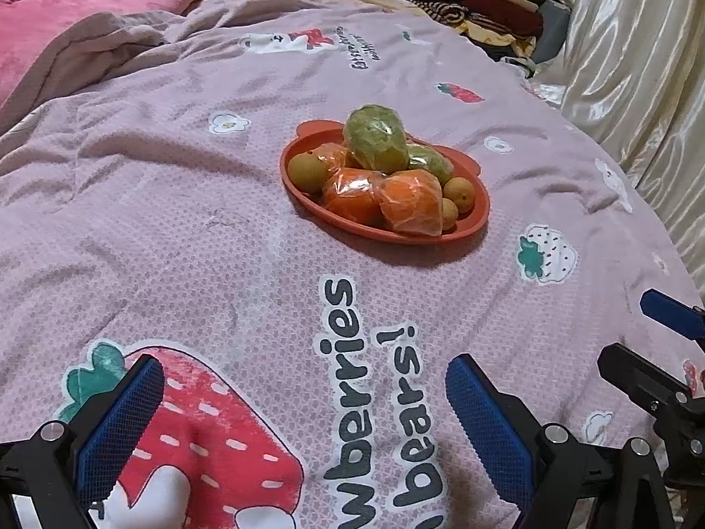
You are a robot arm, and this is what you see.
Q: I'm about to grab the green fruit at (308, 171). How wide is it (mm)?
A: Approx. 28 millimeters
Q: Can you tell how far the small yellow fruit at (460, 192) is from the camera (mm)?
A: Approx. 234 millimeters
